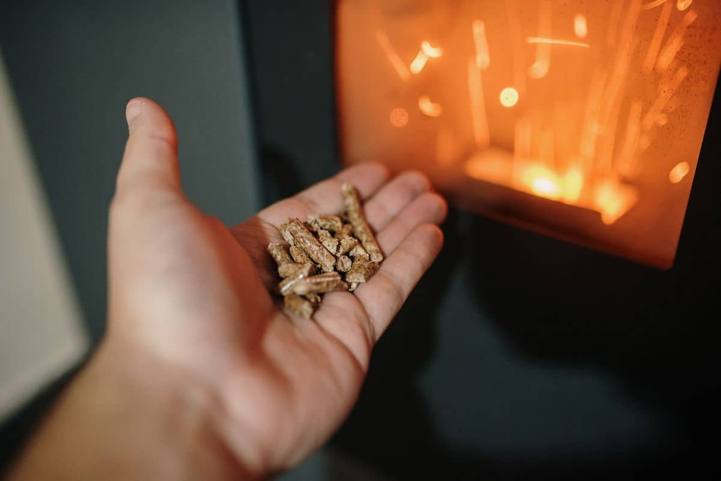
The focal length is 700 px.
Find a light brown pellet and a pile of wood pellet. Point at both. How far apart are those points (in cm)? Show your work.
Light brown pellet: at (360, 223), depth ≈ 29.7 cm
Pile of wood pellet: at (324, 254), depth ≈ 27.9 cm
Difference across the image ≈ 1.9 cm
Depth difference = 29.7 − 27.9 = 1.8 cm
Total distance = √(difference across the image² + depth difference²) = √(1.9² + 1.8²) = 2.6 cm
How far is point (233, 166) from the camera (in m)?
0.332
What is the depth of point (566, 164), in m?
0.275
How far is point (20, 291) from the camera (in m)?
0.418
